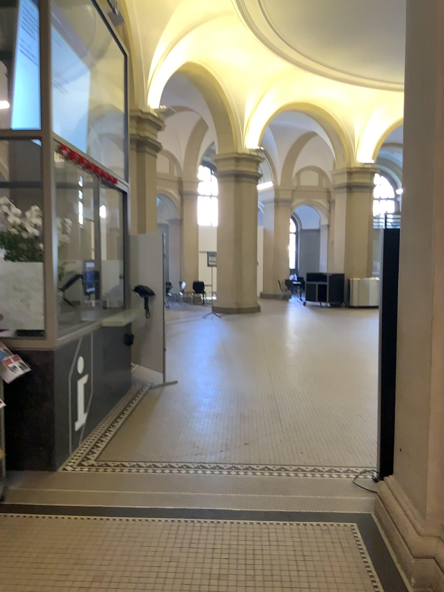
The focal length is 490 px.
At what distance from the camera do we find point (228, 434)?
14.2 ft

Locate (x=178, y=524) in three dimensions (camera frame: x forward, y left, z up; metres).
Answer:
(2.88, 0.25, -1.38)

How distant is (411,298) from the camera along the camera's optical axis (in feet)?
8.85

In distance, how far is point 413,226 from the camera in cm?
269

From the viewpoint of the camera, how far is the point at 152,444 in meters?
4.12

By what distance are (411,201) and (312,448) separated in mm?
2269

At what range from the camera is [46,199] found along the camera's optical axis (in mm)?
3557

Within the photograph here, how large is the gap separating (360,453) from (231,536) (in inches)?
62.6

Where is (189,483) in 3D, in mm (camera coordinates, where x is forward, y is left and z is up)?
(3432, 219, -1352)

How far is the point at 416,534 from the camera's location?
7.96ft

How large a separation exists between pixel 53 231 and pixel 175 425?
208 cm

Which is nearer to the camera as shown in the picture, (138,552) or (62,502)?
(138,552)

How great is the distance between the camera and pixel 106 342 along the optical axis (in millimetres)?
4871

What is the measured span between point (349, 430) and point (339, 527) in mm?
1642

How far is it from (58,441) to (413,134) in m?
3.16

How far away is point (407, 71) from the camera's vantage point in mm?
2590

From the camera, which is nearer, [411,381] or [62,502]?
[411,381]

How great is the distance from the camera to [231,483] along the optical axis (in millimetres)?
3434

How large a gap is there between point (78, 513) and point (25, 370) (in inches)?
42.6

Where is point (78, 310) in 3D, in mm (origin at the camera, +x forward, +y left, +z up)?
(4598, 1332, -190)
